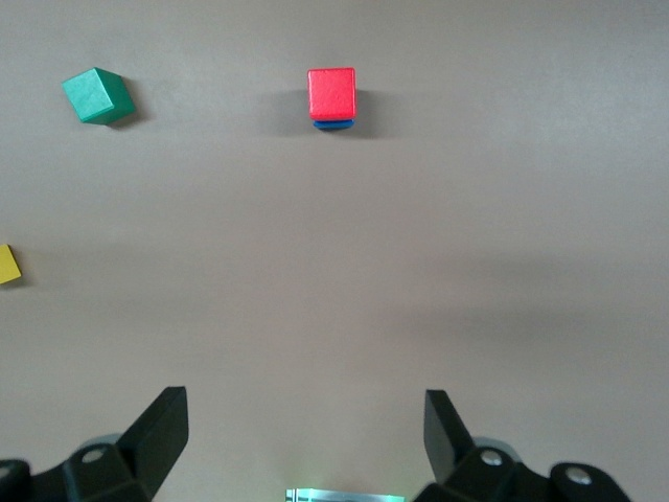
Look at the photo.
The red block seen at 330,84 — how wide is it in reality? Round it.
Approx. 5cm

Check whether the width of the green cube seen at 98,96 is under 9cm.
Yes

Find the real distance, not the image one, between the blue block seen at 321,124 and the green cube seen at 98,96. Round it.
Approx. 26cm

